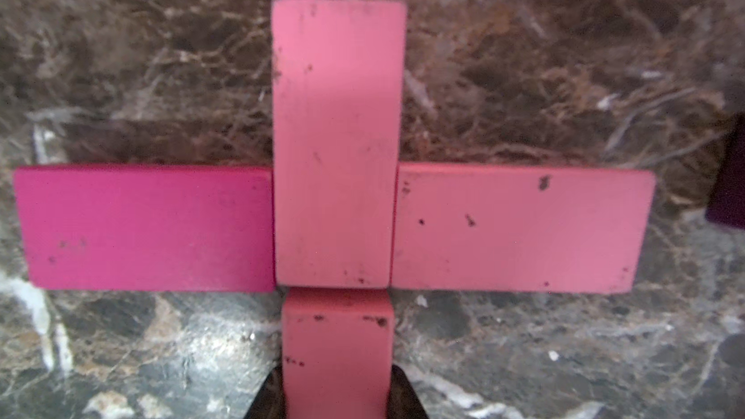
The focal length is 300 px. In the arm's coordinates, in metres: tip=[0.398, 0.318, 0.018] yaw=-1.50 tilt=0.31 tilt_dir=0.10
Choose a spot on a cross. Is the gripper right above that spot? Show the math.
Cross: pixel (343, 225)
Going straight down, the gripper lands at: (334, 380)
Error right in the picture ≈ 0.001 m
Error up in the picture ≈ 0.049 m
Picture right, in the arm's axes = (cos(yaw), sin(yaw)) = (cos(-1.50), sin(-1.50)) = (0.071, -0.997)
Picture up, in the arm's axes = (-sin(yaw), cos(yaw)) = (0.997, 0.071)
Move = error right × picture right + error up × picture up = 0.001 × (0.071, -0.997) + 0.049 × (0.997, 0.071) = (0.049, 0.002) m
Target = tip + move = (0.398, 0.318) + (0.049, 0.002) = (0.447, 0.320) m
Length of the move = √(0.049² + 0.002²) = 0.049 m
Lined up (within 0.02 m)? 0.049 ≥ 0.02, so no
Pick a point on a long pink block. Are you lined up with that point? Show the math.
Long pink block: pixel (337, 40)
Going straight down, the gripper lands at: (334, 380)
Error right in the picture ≈ 0.000 m
Error up in the picture ≈ 0.087 m
Picture right, in the arm's axes = (cos(yaw), sin(yaw)) = (cos(-1.50), sin(-1.50)) = (0.071, -0.997)
Picture up, in the arm's axes = (-sin(yaw), cos(yaw)) = (0.997, 0.071)
Move = error right × picture right + error up × picture up = 0.000 × (0.071, -0.997) + 0.087 × (0.997, 0.071) = (0.087, 0.006) m
Target = tip + move = (0.398, 0.318) + (0.087, 0.006) = (0.485, 0.324) m
Length of the move = √(0.087² + 0.006²) = 0.087 m
Lined up (within 0.02 m)? 0.087 ≥ 0.02, so no
